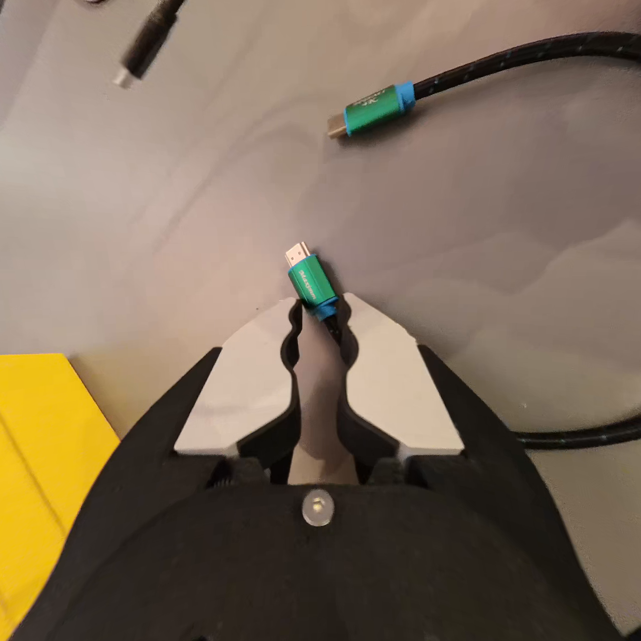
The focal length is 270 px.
> Okay, the blue collar at pixel <373, 109> versus the spot at <81, 350>: which one's closer to the camera? Format: JSON
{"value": "blue collar at pixel <373, 109>"}
> What distance is there between the pale grey table at pixel <173, 208> and the blue collar at pixel <373, 109>? Measure in m. Format: JSON
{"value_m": 0.138}
> Quick one: depth of the spot at <63, 98>? Measure in m. Format: JSON
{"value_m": 0.213}
> Estimate the camera's range to the pale grey table at pixel <173, 208>. Measure in m. Format: JSON
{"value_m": 0.183}
> Give an estimate of the distance between the spot at <81, 350> and the spot at <192, 319>. Measure in m. Format: JSON
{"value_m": 0.108}
> Which object has the greater depth, the spot at <45, 217> or the spot at <367, 448>? Format: JSON
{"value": "spot at <45, 217>"}
> Compute the norm of the vector from the spot at <367, 448> to the spot at <63, 98>. Measure in m. Format: JSON
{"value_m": 0.333}
> Can you measure the spot at <45, 217> to the spot at <478, 77>? Measure in m. Format: JSON
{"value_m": 0.318}
